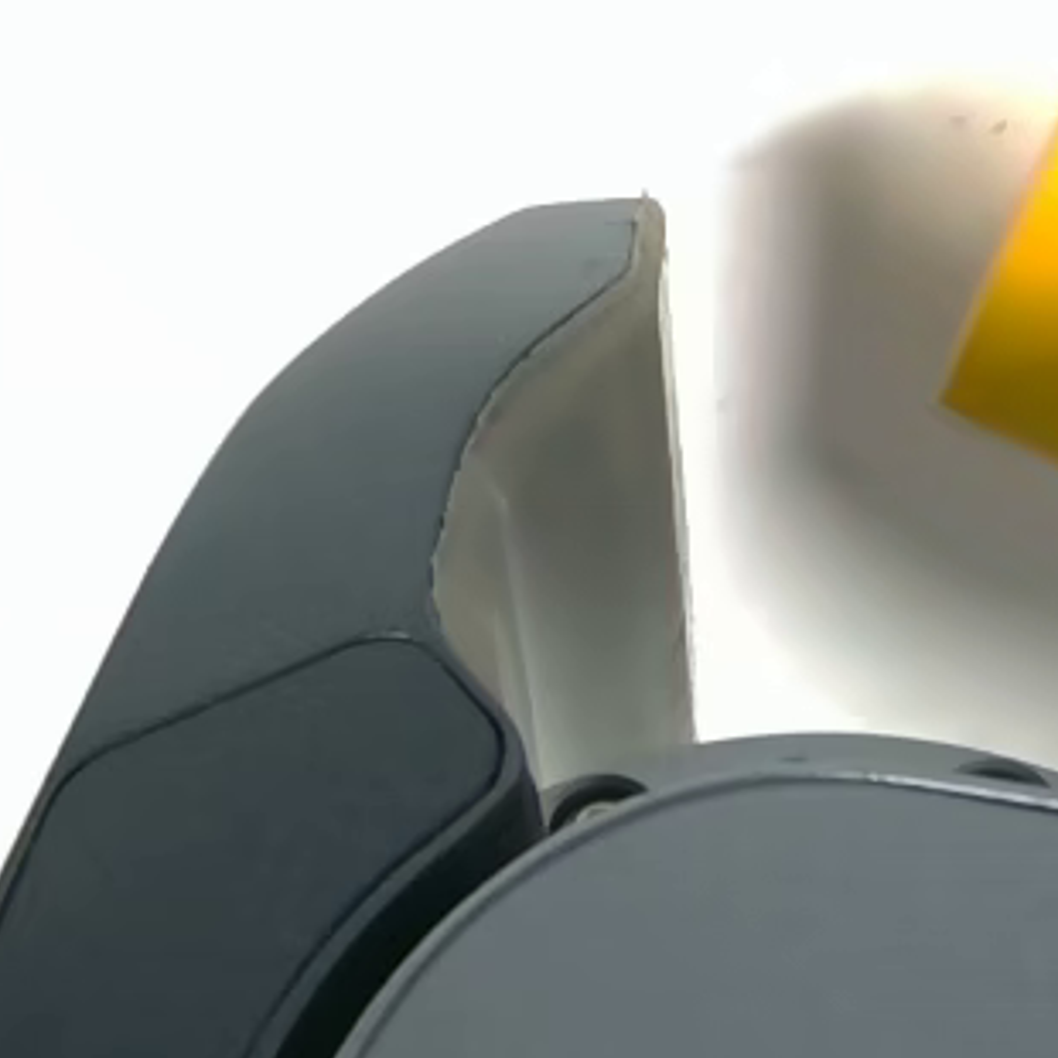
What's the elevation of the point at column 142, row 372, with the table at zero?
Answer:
approx. 0 mm
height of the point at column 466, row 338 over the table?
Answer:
approx. 85 mm
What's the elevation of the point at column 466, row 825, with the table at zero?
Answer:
approx. 121 mm
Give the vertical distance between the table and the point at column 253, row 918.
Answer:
approx. 128 mm
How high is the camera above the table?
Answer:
approx. 161 mm
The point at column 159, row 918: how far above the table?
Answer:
approx. 130 mm
